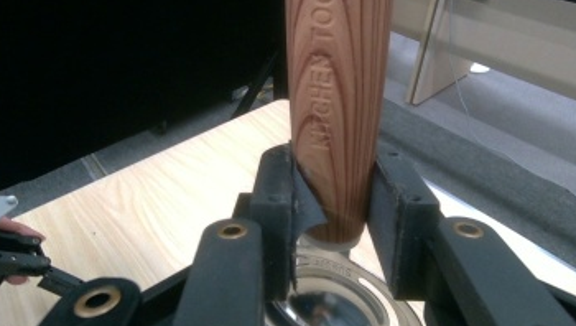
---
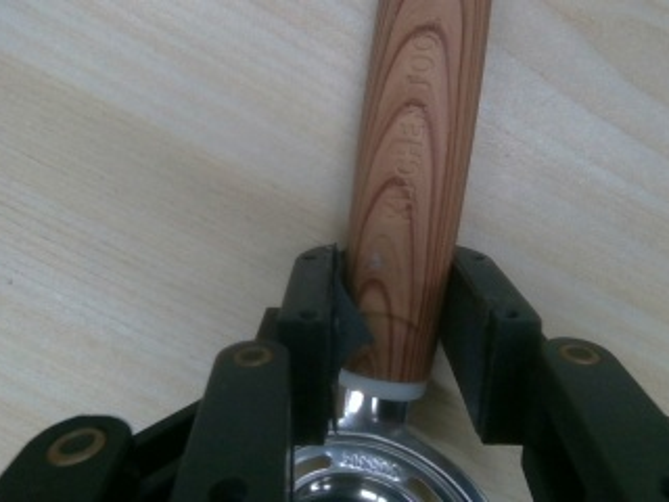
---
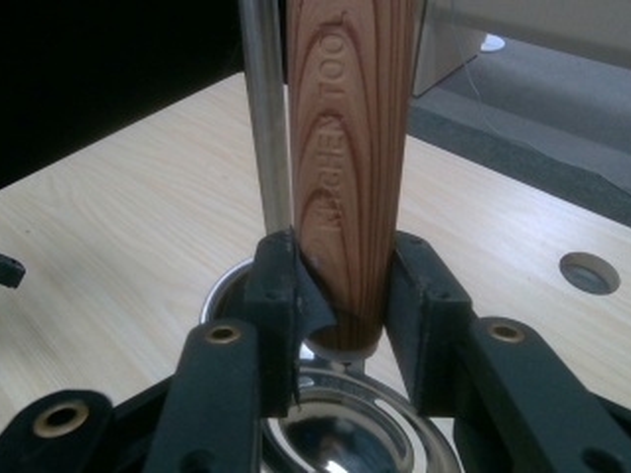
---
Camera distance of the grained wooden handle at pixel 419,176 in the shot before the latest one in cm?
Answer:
8.2 cm
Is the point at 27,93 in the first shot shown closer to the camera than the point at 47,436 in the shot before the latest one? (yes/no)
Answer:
No
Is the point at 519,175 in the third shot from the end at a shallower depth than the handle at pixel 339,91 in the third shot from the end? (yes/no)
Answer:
No
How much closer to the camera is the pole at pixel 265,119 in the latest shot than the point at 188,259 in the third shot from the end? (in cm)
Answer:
20.8 cm
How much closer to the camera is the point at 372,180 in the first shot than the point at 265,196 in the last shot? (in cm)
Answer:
17.3 cm
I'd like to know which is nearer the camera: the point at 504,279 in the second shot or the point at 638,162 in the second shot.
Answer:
The point at 504,279 in the second shot
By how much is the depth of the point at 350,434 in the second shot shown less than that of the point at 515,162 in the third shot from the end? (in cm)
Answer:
134.1 cm
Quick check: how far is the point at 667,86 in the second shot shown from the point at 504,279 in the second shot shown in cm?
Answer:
6.7 cm
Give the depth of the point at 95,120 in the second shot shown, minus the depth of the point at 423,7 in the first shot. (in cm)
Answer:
-133.6 cm
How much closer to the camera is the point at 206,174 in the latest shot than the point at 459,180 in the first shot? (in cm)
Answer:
87.7 cm
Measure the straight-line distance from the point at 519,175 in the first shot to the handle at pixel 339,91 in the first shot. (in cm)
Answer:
158.3 cm
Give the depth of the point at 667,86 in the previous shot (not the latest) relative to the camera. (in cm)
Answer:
10.2 cm
